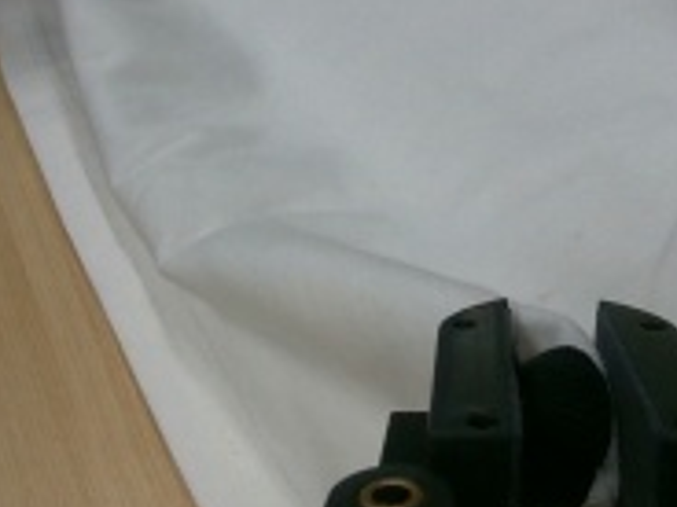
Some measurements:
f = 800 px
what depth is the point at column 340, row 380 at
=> 167 millimeters.
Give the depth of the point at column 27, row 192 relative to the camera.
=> 270 millimeters.
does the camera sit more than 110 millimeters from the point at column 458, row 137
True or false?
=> True.
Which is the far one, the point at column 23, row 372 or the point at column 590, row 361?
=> The point at column 23, row 372.
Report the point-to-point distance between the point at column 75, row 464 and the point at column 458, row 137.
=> 121 millimeters.
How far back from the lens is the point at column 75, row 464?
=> 192 millimeters.
